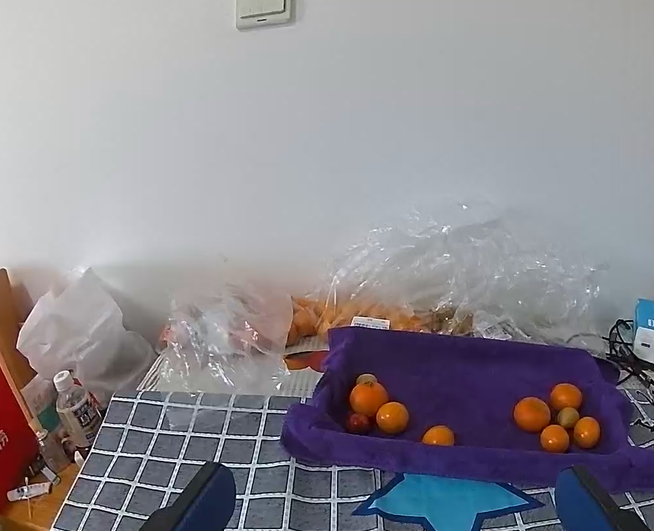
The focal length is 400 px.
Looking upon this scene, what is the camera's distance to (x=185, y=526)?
0.07m

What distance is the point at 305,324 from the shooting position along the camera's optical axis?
0.59 m

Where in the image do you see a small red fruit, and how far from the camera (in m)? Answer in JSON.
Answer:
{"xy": [359, 422], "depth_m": 0.385}

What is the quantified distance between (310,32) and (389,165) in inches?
9.77

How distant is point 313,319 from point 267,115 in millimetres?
324

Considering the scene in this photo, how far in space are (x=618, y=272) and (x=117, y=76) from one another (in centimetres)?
95.3

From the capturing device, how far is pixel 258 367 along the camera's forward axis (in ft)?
1.56

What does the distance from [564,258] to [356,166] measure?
0.34 meters

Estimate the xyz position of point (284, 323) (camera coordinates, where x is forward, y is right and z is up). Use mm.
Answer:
(532, -58, -76)

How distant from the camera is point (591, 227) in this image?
1.871 feet

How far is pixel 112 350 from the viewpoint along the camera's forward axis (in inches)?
23.44

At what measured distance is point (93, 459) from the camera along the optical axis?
363 millimetres

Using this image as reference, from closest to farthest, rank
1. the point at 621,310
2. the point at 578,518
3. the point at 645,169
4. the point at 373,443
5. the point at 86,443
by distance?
the point at 578,518
the point at 373,443
the point at 86,443
the point at 645,169
the point at 621,310

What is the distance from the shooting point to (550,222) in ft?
1.90

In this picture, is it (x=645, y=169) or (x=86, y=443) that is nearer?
(x=86, y=443)

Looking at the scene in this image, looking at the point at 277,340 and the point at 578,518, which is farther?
the point at 277,340

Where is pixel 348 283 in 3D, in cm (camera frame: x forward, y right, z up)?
(59.4, 3.2, -2.7)

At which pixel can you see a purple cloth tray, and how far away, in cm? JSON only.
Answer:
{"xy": [467, 462], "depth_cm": 31.4}

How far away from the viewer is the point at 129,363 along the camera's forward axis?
625 mm

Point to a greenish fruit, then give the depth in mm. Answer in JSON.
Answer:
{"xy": [567, 417], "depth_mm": 353}
